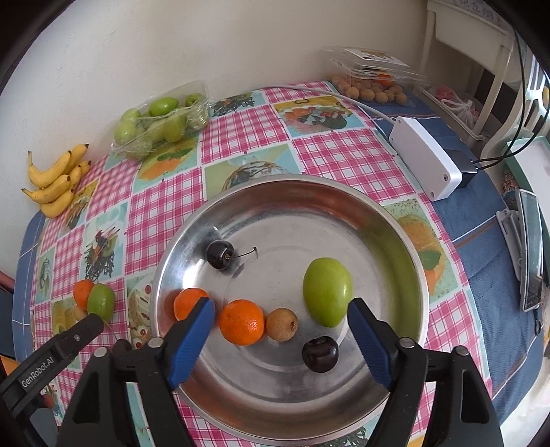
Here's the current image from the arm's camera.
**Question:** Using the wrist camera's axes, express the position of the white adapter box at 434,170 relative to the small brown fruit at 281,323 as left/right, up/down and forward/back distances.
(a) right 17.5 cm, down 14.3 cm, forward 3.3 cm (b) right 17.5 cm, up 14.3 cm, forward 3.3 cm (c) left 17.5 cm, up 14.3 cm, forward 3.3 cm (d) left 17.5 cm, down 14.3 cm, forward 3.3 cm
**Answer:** b

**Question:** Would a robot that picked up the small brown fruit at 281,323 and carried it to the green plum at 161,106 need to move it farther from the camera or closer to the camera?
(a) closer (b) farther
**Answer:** b

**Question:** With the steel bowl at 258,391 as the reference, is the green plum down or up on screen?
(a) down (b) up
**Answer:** b

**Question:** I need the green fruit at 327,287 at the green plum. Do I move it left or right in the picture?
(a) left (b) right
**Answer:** a

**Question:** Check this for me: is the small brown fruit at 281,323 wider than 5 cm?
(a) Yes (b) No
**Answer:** b

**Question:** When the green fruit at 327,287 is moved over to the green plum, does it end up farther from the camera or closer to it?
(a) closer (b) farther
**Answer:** b

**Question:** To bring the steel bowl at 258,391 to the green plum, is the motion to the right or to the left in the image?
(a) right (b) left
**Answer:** b

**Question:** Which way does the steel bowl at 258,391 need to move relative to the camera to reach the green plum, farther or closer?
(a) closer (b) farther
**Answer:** b

